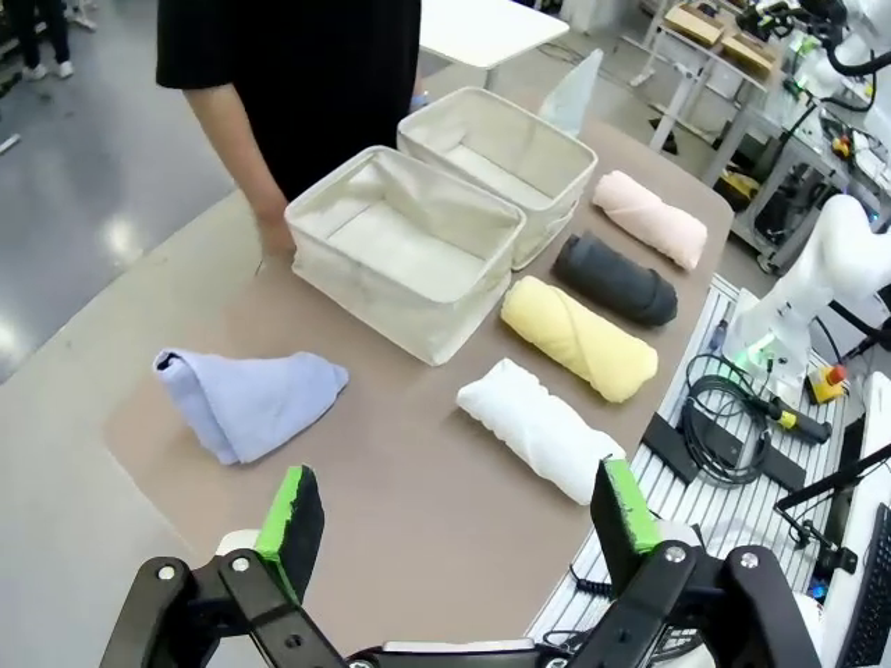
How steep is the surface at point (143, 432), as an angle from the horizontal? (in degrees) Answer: 0
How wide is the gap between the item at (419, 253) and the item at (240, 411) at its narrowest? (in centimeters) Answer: 7.8
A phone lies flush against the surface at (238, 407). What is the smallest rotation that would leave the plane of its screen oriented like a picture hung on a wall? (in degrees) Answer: 23
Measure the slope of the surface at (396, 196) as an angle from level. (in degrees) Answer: 85
